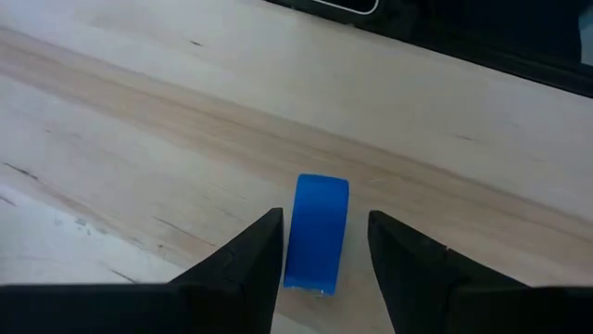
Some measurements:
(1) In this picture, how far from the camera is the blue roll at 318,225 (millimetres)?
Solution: That's 103 millimetres.
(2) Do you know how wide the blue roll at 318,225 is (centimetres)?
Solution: About 1.8 centimetres.
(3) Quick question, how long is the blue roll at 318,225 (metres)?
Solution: Somewhere around 0.039 metres.
